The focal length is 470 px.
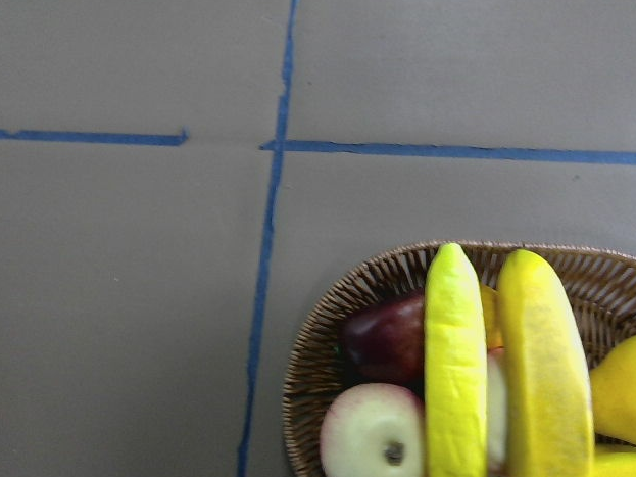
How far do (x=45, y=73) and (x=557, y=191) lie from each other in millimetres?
479

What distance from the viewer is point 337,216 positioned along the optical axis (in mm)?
397

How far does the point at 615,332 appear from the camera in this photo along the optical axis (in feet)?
1.141

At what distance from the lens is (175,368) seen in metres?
0.403

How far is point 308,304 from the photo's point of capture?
1.286 feet

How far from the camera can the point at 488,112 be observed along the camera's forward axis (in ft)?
1.275

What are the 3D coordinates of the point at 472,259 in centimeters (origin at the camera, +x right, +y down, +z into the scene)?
(11.1, 1.5, 33.8)

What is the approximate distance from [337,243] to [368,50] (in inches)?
6.74

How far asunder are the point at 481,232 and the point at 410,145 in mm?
92

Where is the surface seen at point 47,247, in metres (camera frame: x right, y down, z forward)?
(-0.249, 0.008, 0.436)

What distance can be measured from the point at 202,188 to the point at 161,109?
0.086 meters

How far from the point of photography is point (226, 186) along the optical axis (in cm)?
41.6

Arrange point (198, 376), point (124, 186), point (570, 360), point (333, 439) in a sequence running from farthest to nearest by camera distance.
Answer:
point (124, 186) → point (198, 376) → point (333, 439) → point (570, 360)

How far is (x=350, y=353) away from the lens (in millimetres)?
330

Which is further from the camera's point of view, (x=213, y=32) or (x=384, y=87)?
(x=213, y=32)

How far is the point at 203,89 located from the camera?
0.431 metres

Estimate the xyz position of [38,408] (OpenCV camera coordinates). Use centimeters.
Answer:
(-24.7, 15.0, 41.8)

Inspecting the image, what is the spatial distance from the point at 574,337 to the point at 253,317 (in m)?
0.239

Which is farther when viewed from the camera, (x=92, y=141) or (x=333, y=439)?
(x=92, y=141)

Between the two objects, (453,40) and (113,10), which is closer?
(453,40)

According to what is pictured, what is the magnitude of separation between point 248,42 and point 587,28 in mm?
289

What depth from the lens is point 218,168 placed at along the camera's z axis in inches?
16.49

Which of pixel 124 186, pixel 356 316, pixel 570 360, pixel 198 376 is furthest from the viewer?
pixel 124 186
